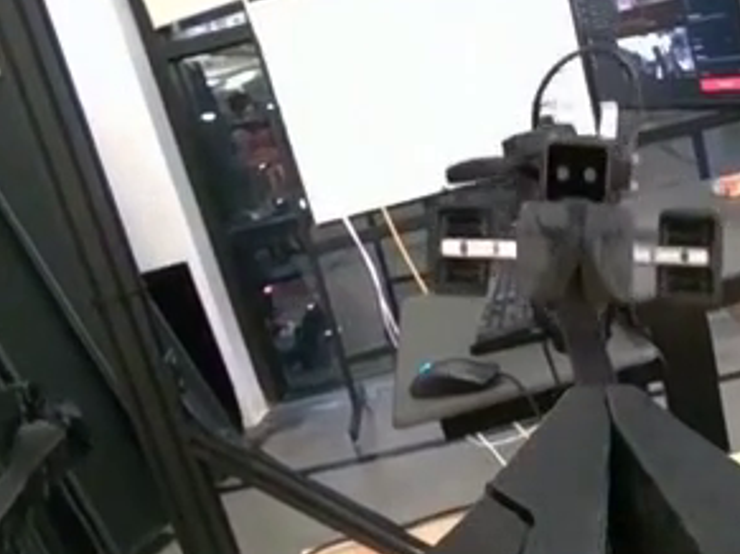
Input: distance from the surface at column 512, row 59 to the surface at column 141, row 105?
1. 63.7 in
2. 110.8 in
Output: 1
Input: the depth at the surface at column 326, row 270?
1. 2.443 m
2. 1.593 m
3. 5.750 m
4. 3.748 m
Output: 4
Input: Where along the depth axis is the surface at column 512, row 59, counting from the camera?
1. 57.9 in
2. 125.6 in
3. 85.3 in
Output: 2
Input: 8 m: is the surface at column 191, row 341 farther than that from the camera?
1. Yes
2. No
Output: 2
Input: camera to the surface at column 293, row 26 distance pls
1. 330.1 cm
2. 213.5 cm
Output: 1
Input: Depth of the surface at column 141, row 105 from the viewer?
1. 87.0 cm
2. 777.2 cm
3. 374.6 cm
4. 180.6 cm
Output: 3
